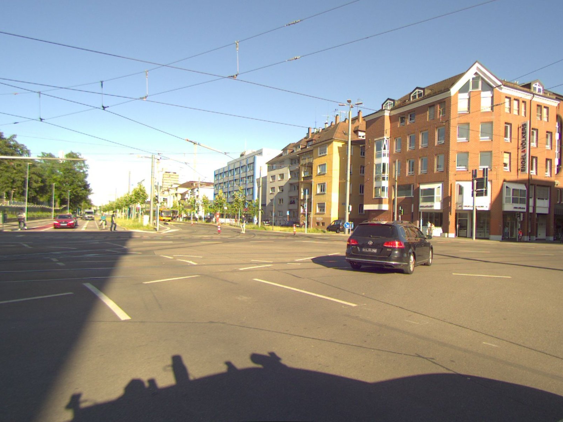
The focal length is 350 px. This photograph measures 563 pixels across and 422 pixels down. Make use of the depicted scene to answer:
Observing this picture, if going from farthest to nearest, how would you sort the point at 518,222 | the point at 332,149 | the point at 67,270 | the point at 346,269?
the point at 332,149 → the point at 518,222 → the point at 346,269 → the point at 67,270

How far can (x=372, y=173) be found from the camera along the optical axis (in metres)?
51.2

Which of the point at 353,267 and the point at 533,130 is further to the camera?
the point at 533,130

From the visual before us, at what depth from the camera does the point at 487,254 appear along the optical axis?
1658cm

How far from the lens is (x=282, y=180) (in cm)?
7923

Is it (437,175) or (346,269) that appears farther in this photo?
(437,175)

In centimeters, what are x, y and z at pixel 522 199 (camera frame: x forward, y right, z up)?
(4156, 2860, 132)

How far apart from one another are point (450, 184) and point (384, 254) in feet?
121

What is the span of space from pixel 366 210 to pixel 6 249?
56900mm

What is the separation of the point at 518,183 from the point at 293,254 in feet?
130

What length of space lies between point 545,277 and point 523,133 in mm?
38174

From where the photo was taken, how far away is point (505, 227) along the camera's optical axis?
151 feet

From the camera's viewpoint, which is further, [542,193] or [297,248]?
[542,193]

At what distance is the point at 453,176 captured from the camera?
41.3 m

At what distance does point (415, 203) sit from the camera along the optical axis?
45.4 meters

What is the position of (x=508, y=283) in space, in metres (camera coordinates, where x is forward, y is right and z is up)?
(8.38, 5.45, -1.67)

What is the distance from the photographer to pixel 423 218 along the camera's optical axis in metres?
50.8

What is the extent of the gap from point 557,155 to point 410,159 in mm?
19447

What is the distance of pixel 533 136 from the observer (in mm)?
42910

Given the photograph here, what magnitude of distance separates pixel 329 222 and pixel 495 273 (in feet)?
160

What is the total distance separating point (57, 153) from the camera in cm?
2609

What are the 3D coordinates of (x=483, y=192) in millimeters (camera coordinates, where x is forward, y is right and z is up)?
(37345, 21641, 1876)

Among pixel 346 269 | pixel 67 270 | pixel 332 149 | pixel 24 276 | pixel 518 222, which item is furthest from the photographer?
pixel 332 149
